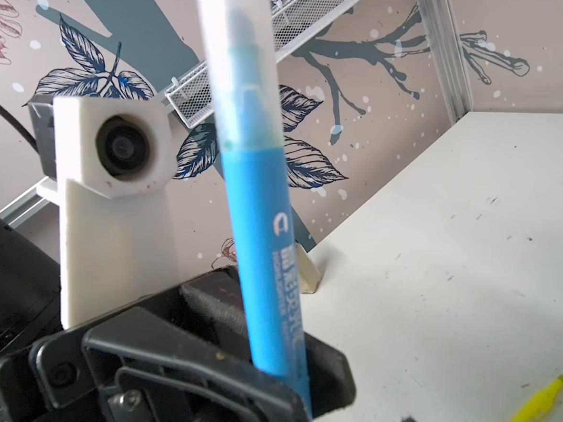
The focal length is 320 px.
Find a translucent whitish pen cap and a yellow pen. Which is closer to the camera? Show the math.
Translucent whitish pen cap: pixel (234, 1), depth ~ 6.2 cm
Yellow pen: pixel (539, 405), depth ~ 29.0 cm
Comparison: 6.2 < 29.0
Answer: translucent whitish pen cap
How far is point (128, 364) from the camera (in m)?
0.102
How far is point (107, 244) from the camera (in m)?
0.126
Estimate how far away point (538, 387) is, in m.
0.310
